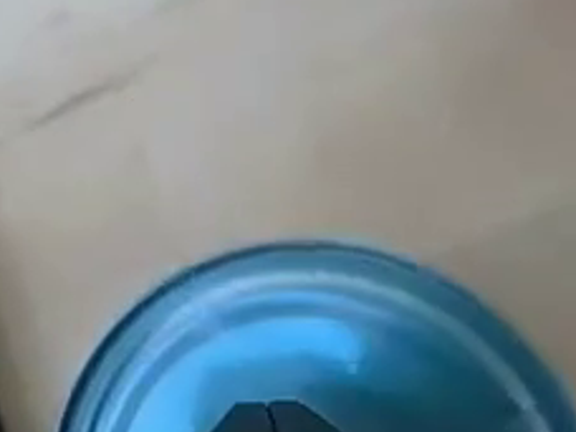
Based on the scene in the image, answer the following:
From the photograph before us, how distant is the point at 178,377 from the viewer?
0.12 meters

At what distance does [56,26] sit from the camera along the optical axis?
0.566 ft

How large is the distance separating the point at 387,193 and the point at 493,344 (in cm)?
4.6

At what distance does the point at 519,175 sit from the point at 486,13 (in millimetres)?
29

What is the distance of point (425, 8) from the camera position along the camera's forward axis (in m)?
0.15

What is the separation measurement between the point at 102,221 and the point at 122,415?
0.06m

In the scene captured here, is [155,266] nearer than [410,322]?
No

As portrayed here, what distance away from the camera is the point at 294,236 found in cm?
15.3

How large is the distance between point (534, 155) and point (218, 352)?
0.07 metres

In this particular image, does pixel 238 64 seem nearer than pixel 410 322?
No

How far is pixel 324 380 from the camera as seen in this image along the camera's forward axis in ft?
0.36

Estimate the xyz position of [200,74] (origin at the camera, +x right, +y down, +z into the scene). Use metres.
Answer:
(-0.017, -0.027, 0.162)

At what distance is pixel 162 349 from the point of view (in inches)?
4.59

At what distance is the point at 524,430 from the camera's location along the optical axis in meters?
0.11

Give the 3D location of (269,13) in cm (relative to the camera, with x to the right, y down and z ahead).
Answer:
(-0.4, -3.8, 16.0)

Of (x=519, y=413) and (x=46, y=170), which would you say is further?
(x=46, y=170)

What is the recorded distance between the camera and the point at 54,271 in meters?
0.17

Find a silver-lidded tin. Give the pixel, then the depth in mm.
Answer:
[428, 410], 109 mm
